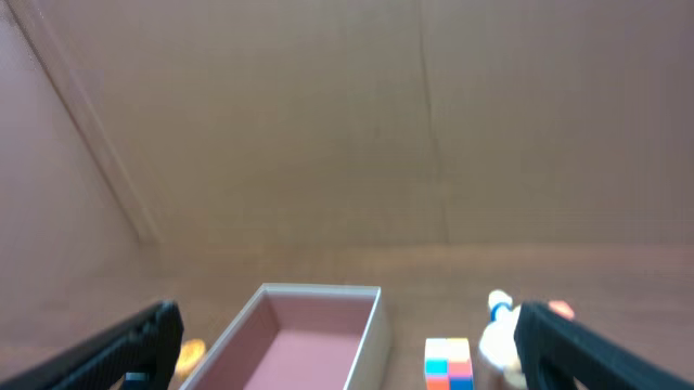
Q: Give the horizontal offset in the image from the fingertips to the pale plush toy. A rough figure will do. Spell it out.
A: sixteen centimetres right
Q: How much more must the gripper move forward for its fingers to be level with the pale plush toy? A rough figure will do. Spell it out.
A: twenty centimetres
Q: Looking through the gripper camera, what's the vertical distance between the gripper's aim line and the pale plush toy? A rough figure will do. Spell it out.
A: twenty-three centimetres down
